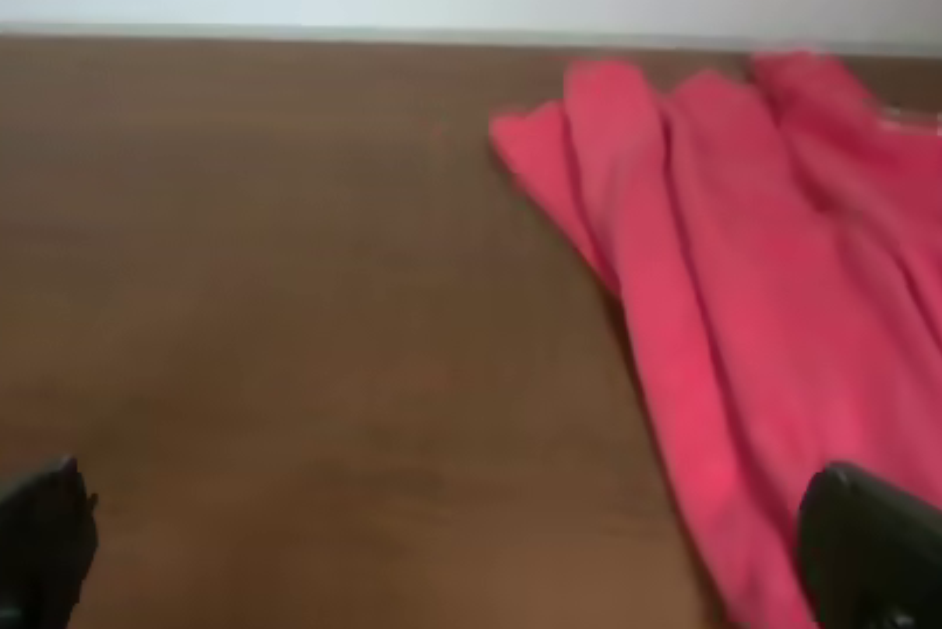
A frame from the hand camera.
(1) Does reaching the fabric at x=901, y=321 mean moving the hand left or right?
Solution: right
(2) Let me know the depth of the fabric at x=901, y=321.
Solution: roughly 0.326 metres
